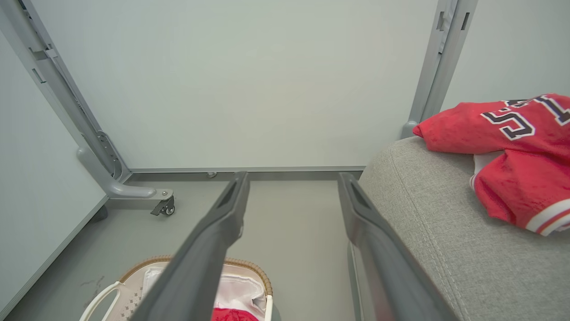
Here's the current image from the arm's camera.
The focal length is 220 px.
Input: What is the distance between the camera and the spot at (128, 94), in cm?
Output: Close to 64.0 centimeters.
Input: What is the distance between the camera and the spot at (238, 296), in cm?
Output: Close to 44.2 centimeters.
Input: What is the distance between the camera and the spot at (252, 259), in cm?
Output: Close to 58.4 centimeters.
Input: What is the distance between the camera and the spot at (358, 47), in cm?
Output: Close to 53.2 centimeters.
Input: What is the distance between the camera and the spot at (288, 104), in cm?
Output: Close to 63.0 centimeters.
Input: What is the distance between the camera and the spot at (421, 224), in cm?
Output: Close to 25.3 centimeters.
